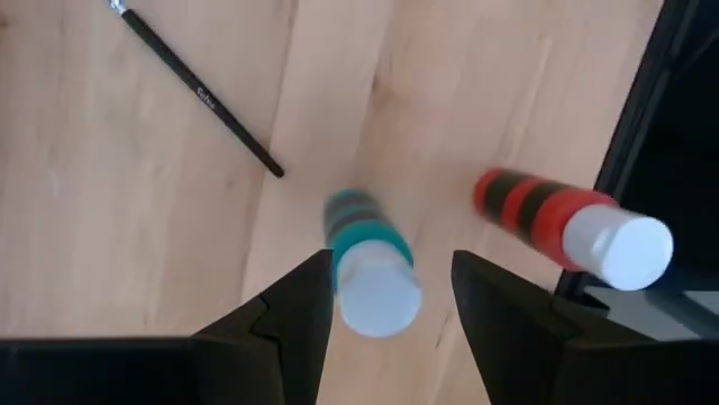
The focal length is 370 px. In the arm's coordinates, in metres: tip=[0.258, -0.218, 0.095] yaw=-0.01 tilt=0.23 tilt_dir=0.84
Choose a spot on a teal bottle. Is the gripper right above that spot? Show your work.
Teal bottle: pixel (365, 264)
Where the gripper would land: (393, 264)
Gap right in the image ≈ -0.009 m
Gap up in the image ≈ 0.000 m
Image right, in the arm's axes = (cos(yaw), sin(yaw)) = (cos(-0.01), sin(-0.01)) = (1.000, -0.010)
Image up, in the arm's axes = (-sin(yaw), cos(yaw)) = (0.010, 1.000)
Move = gap right × image right + gap up × image up = -0.009 × (1.000, -0.010) + 0.000 × (0.010, 1.000) = (-0.009, 0.000) m
Goal = tip + move = (0.258, -0.218) + (-0.009, 0.000) = (0.249, -0.218) m
Distance to move = √((-0.009)² + 0.000²) = 0.009 m
Lined up (within 0.02 m)? 0.009 < 0.02, so yes
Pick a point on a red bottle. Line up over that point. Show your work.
Red bottle: pixel (562, 219)
Where the gripper would land: (393, 264)
Gap right in the image ≈ 0.074 m
Gap up in the image ≈ 0.007 m
Image right, in the arm's axes = (cos(yaw), sin(yaw)) = (cos(-0.01), sin(-0.01)) = (1.000, -0.010)
Image up, in the arm's axes = (-sin(yaw), cos(yaw)) = (0.010, 1.000)
Move = gap right × image right + gap up × image up = 0.074 × (1.000, -0.010) + 0.007 × (0.010, 1.000) = (0.074, 0.006) m
Goal = tip + move = (0.258, -0.218) + (0.074, 0.006) = (0.332, -0.212) m
Distance to move = √(0.074² + 0.006²) = 0.074 m
Lined up before the move (within 0.02 m)? 0.074 ≥ 0.02, so no
